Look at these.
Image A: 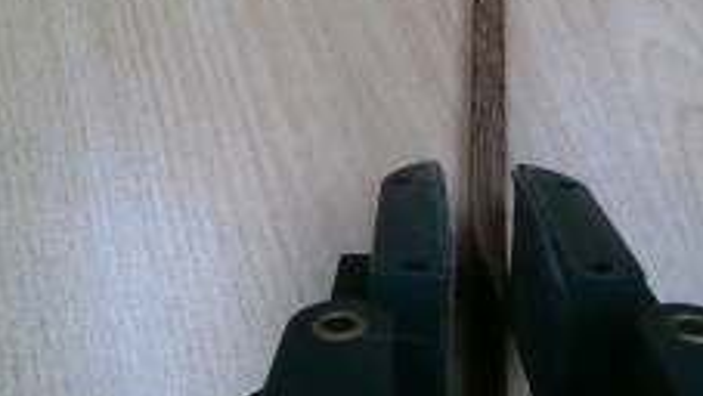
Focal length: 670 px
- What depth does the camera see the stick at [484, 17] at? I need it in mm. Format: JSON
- {"estimate_mm": 133}
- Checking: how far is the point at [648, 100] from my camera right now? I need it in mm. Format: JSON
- {"estimate_mm": 123}
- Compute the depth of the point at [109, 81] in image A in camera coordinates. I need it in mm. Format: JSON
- {"estimate_mm": 132}
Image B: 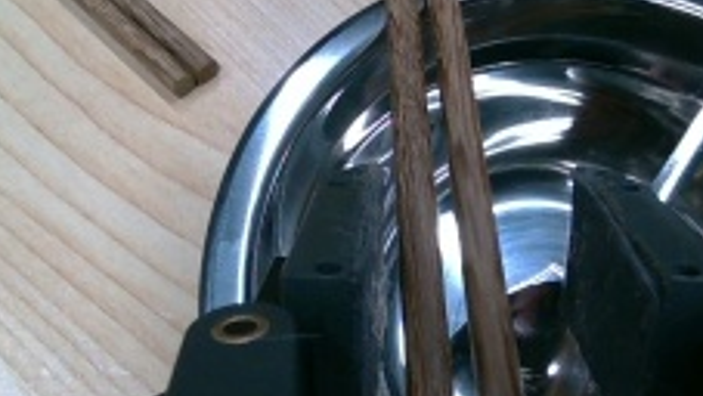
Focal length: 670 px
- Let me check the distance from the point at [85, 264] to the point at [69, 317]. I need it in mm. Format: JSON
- {"estimate_mm": 12}
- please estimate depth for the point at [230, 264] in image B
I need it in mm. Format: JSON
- {"estimate_mm": 107}
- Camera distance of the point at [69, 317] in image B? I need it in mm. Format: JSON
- {"estimate_mm": 156}
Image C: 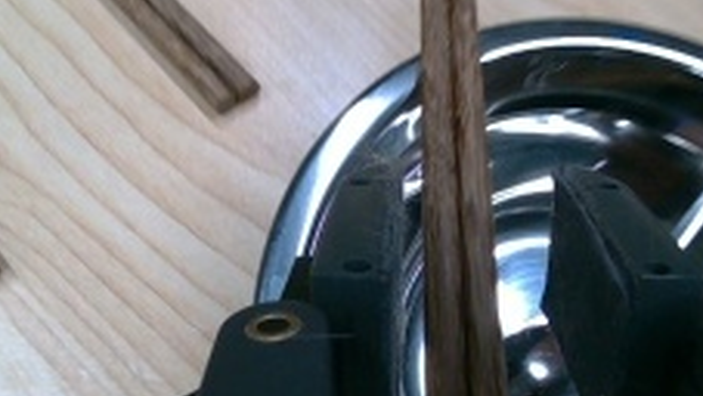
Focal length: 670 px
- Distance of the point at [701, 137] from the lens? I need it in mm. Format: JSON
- {"estimate_mm": 145}
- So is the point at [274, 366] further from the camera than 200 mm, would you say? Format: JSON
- {"estimate": false}
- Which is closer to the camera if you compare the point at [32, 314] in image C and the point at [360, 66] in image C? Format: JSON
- {"estimate": "point at [32, 314] in image C"}
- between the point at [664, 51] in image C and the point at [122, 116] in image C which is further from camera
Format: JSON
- {"estimate": "point at [122, 116] in image C"}
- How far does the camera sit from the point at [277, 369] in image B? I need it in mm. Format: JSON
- {"estimate_mm": 66}
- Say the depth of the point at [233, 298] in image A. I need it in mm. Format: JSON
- {"estimate_mm": 113}
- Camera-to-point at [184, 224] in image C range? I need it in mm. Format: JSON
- {"estimate_mm": 174}
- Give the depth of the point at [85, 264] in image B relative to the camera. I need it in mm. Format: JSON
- {"estimate_mm": 161}
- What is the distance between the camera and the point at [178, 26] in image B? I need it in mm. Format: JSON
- {"estimate_mm": 191}
